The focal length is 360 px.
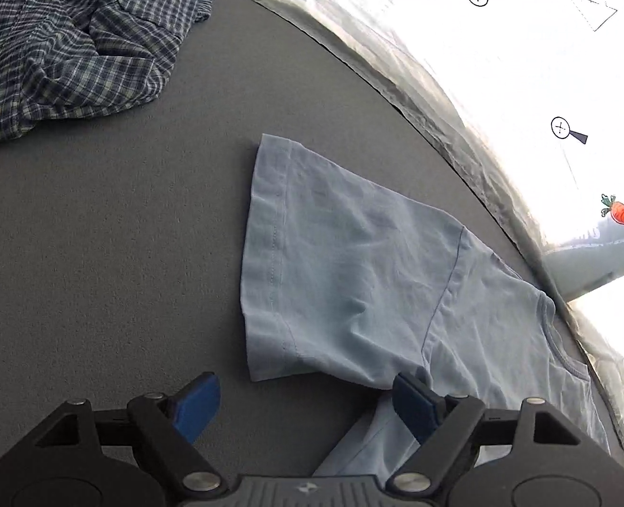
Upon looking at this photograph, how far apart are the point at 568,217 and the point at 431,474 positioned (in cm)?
48.8

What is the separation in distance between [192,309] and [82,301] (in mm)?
56

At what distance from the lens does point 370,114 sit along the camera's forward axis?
1.246 ft

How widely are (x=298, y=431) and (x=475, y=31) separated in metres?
0.47

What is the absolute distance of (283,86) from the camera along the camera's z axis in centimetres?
31.6

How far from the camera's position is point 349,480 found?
0.187 ft

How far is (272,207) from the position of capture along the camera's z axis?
9.01 inches

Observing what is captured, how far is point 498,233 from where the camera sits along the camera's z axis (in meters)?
0.42

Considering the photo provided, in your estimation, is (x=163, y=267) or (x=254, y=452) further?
(x=163, y=267)

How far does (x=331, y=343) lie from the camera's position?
7.42 inches

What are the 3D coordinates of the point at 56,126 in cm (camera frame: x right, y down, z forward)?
(-16.0, -8.6, 17.3)

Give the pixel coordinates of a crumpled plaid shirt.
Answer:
(45, 43)

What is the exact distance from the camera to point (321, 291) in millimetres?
213

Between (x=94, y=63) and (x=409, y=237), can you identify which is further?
(x=409, y=237)

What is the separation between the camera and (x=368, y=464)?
0.17 m

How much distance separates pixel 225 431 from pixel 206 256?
9.2 cm

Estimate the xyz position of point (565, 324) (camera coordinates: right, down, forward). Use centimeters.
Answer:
(38.8, 9.6, 43.5)

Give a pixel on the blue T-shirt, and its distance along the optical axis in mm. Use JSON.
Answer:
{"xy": [354, 281], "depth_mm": 229}

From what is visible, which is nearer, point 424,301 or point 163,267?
point 163,267
